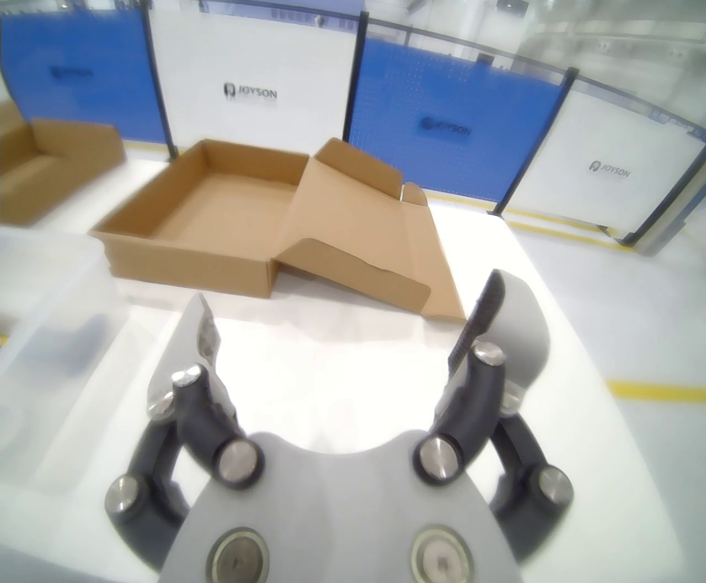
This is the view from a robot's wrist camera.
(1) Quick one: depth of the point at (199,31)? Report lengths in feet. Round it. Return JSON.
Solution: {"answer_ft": 6}
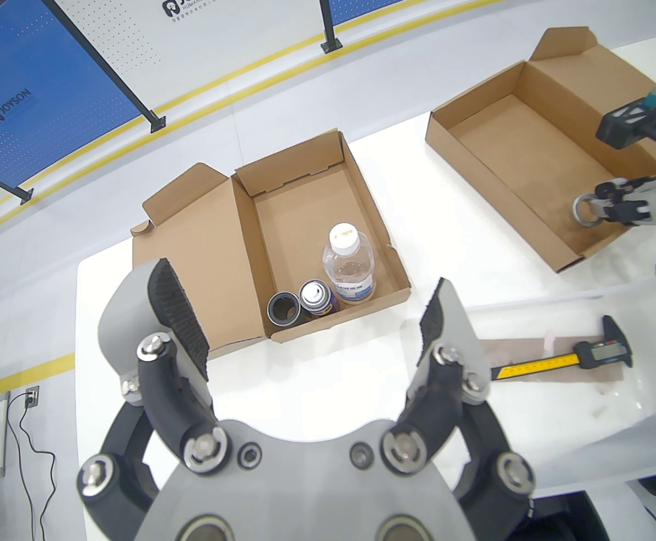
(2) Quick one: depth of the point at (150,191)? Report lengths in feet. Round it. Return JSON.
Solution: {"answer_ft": 6}
